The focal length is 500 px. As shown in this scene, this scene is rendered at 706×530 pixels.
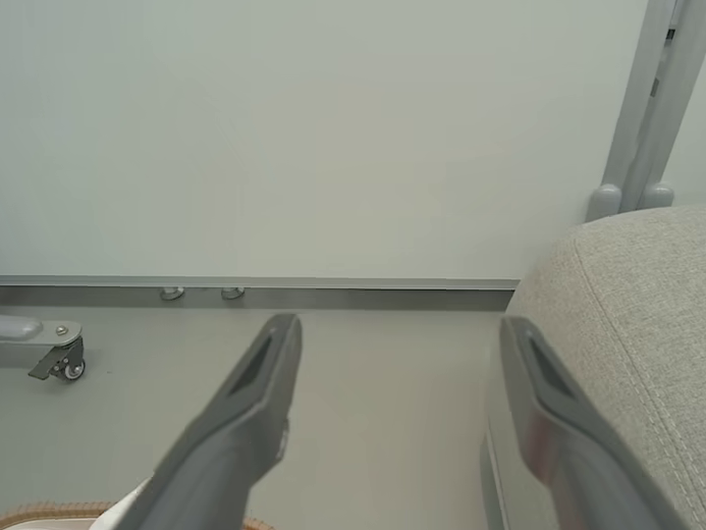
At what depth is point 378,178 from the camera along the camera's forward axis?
0.656 m

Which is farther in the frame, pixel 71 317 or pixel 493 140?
pixel 71 317

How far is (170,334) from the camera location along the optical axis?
78.6cm

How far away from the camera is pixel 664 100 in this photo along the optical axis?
22.42 inches

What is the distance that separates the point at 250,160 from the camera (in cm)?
65.8

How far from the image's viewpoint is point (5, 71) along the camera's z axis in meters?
0.614

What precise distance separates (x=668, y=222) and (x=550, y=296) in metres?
0.101

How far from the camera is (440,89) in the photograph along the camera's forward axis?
23.05 inches

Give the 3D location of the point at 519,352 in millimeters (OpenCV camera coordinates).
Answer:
(31, 16, 91)

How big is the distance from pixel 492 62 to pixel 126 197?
505 mm

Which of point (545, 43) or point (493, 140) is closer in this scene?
point (545, 43)

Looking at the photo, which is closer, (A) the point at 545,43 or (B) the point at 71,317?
(A) the point at 545,43

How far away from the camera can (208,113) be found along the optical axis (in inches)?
24.62

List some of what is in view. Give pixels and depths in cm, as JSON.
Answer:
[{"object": "basket", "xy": [36, 514], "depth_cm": 40.1}]

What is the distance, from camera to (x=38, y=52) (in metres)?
0.598

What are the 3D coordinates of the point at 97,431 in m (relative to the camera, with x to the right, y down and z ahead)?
(-0.327, 0.214, 0.644)

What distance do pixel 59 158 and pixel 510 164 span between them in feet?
1.925

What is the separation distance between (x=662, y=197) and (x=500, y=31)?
30.4cm
